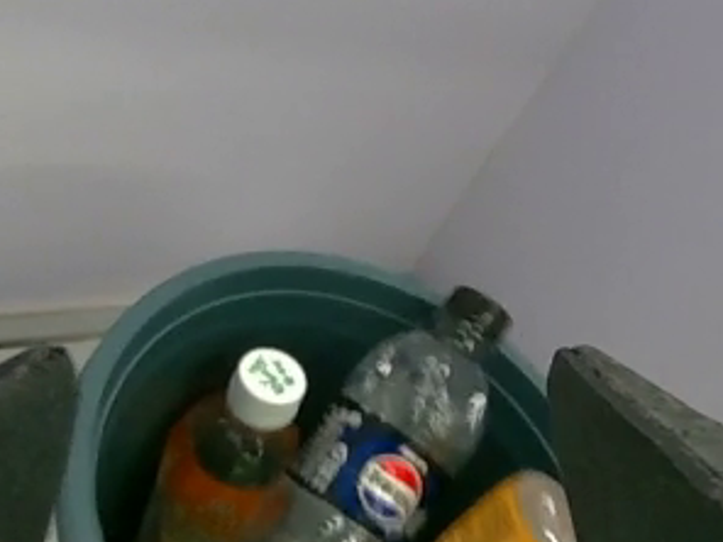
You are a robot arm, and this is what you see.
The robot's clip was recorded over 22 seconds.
Camera-to-spot at [357, 440] range (centimetres)? 37.3 cm
distance camera the spot at [277, 284]
(in centimetres) 40.3 cm
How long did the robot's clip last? 22 seconds
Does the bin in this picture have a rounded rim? Yes, the bin's rim is rounded.
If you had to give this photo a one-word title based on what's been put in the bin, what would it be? Bottles
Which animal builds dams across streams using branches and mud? The beaver
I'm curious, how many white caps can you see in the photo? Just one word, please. One
How far off is the spot at [423, 518] from whoever took this picture (centimetres)? 37.4 cm
